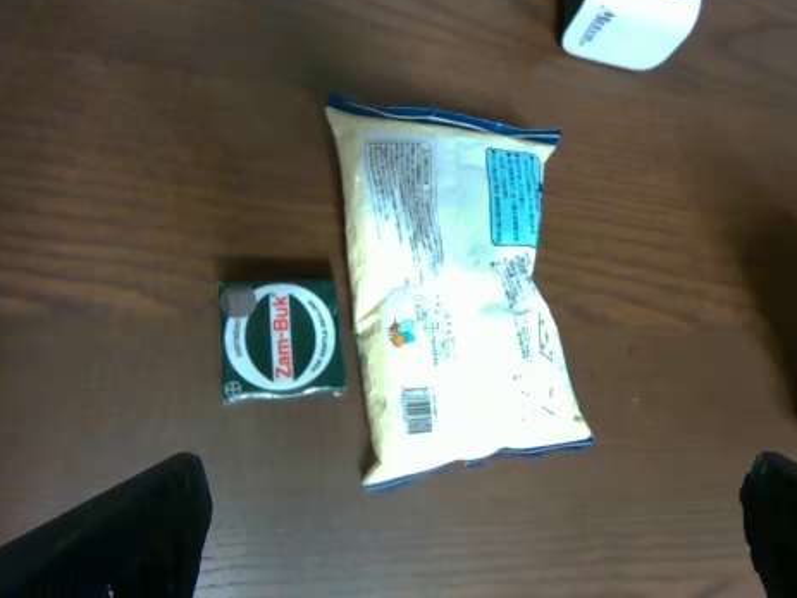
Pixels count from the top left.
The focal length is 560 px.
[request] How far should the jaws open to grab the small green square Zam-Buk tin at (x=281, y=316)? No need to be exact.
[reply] 6 cm
